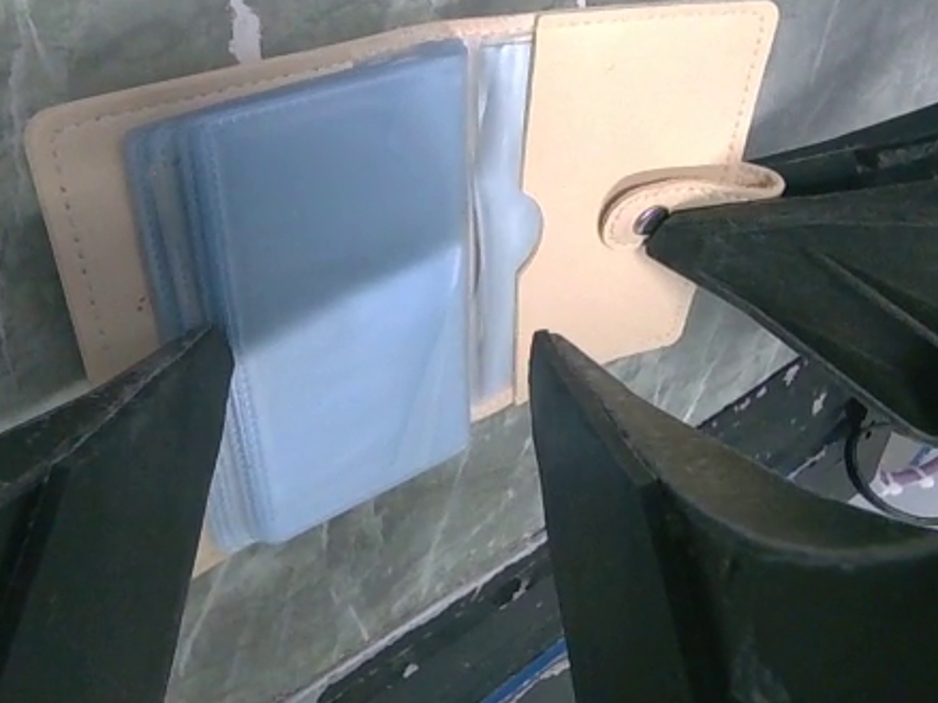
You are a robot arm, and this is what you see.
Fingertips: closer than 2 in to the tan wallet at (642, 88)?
nope
